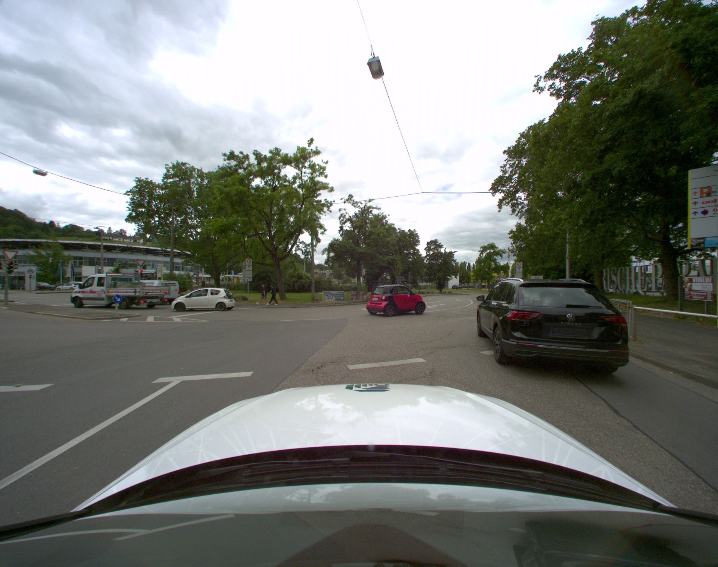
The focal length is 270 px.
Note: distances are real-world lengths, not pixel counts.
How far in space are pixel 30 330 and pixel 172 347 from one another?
7.50 m

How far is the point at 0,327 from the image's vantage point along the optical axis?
10262 millimetres

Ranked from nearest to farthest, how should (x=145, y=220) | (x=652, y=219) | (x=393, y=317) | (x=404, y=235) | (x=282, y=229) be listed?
(x=393, y=317)
(x=652, y=219)
(x=282, y=229)
(x=145, y=220)
(x=404, y=235)

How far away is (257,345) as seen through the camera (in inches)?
267

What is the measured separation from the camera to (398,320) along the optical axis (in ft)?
36.6

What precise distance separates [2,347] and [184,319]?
5217mm

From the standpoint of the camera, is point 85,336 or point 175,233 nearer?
point 85,336

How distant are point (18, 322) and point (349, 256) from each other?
84.1 feet

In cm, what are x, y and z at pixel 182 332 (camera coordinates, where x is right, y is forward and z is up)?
(-606, 895, -165)

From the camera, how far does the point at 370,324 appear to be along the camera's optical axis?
1008 cm

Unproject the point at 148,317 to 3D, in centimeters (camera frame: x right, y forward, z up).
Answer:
(-1030, 1281, -170)

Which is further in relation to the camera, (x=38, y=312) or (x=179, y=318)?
(x=38, y=312)

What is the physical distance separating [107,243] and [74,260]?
869 cm

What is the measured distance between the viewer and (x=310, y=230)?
2262cm

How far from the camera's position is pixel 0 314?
46.1 ft

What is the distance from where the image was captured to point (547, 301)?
14.1 feet

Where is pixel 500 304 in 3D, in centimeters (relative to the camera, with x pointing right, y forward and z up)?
(264, 520, -43)

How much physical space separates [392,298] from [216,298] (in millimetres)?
11072

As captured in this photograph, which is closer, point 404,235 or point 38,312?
point 38,312

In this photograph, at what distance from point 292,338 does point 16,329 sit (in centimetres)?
1105

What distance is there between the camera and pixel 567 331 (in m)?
4.20

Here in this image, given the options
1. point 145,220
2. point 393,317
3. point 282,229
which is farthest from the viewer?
point 145,220

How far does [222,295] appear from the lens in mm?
16642
